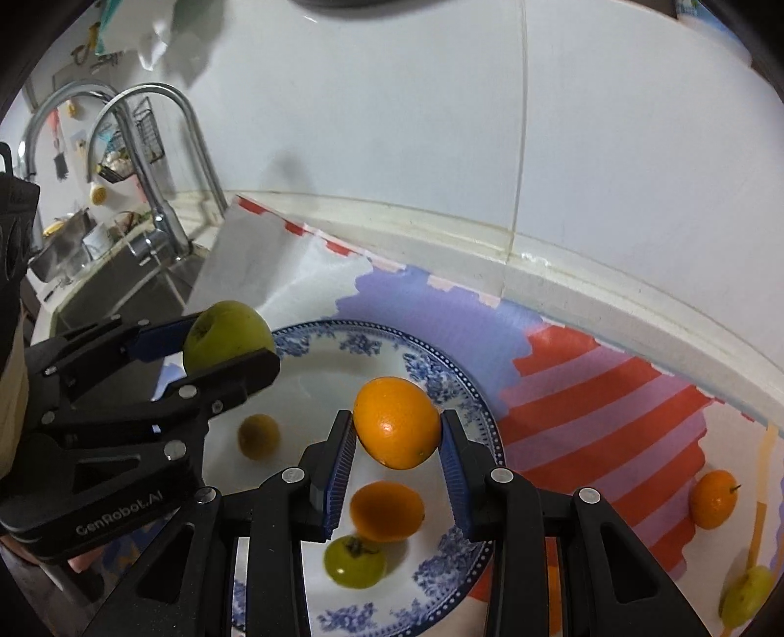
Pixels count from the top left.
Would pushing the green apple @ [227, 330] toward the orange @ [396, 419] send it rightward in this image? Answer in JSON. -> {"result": "yes"}
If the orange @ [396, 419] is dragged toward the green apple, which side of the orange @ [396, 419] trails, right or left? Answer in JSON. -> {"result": "right"}
